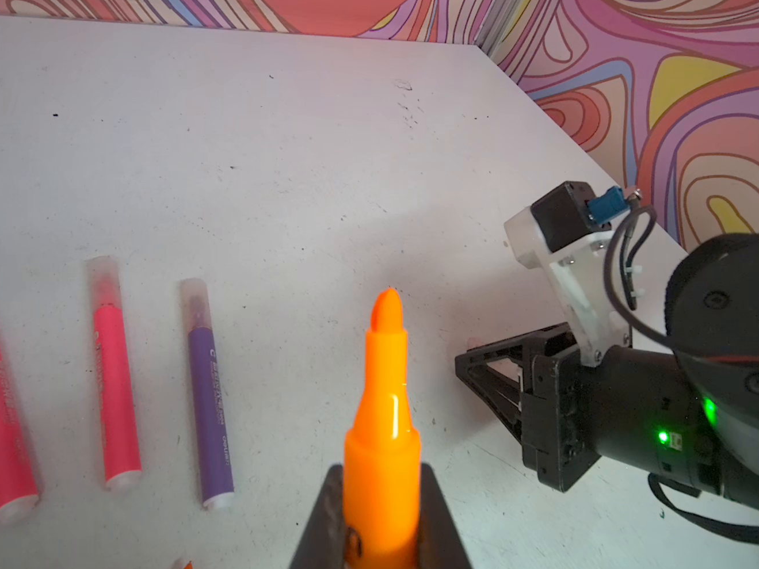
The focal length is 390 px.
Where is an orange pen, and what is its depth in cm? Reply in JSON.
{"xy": [373, 510], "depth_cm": 6.7}
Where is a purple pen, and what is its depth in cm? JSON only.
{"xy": [216, 469], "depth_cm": 20.7}
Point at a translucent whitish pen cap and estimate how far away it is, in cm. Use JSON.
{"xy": [193, 287], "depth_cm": 26.9}
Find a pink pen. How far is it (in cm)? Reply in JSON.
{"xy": [4, 457], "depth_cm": 18.1}
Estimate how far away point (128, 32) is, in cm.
41.2
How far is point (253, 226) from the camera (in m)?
0.32
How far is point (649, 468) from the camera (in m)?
0.19
